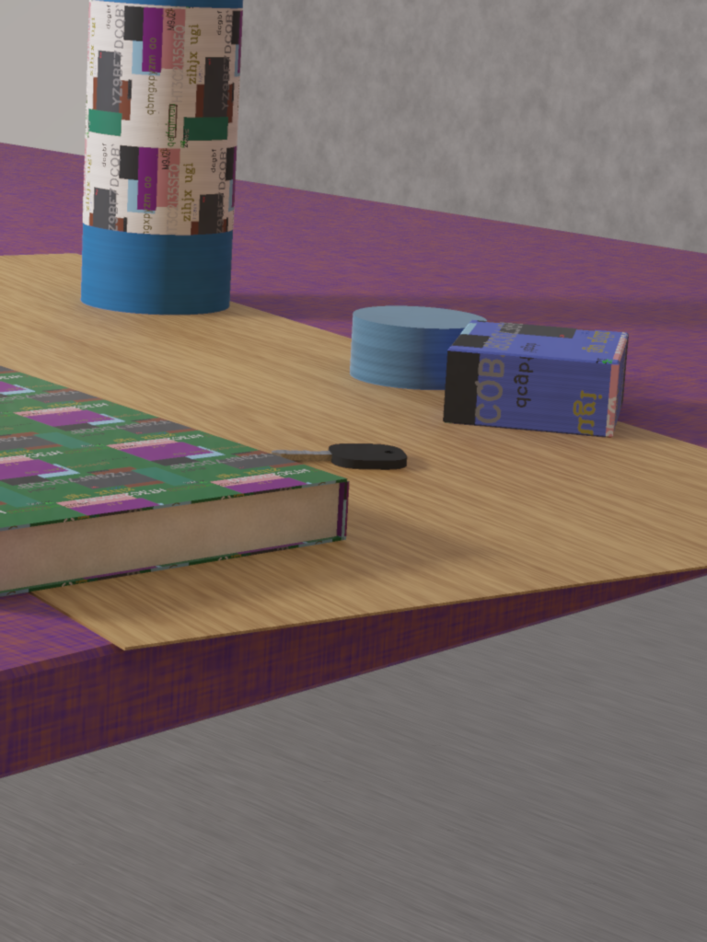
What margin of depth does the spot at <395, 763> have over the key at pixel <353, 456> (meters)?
About 1.78 metres
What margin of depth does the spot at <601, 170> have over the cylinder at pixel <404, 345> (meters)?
About 4.08 metres
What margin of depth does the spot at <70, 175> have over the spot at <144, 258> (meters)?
About 0.63 metres
